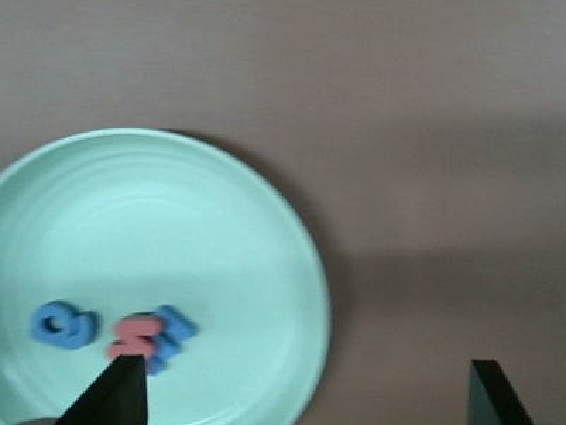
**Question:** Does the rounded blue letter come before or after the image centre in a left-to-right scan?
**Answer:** before

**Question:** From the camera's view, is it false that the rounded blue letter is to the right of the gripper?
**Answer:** yes

